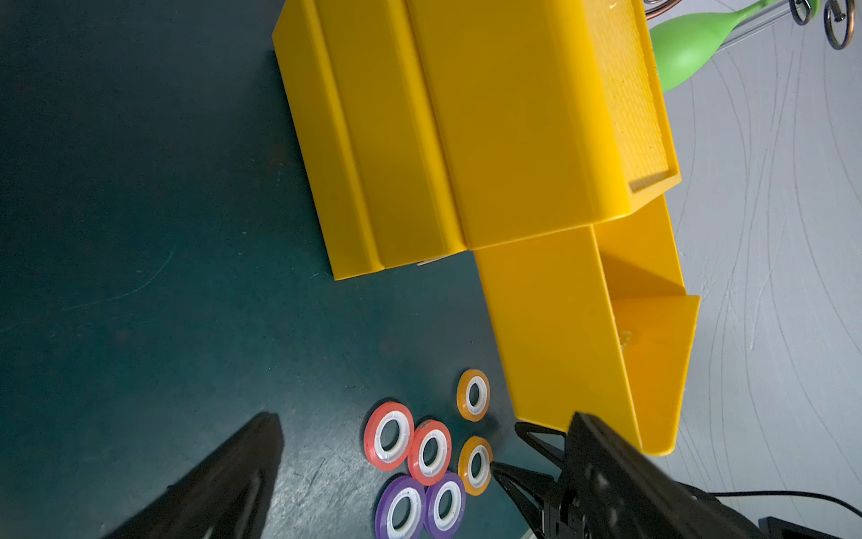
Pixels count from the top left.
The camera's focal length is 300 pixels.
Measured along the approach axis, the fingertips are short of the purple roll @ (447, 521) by four inches.
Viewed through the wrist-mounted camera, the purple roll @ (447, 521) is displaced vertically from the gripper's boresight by eleven inches down.
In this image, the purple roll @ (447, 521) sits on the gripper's right.
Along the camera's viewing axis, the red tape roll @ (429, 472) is twelve inches out.
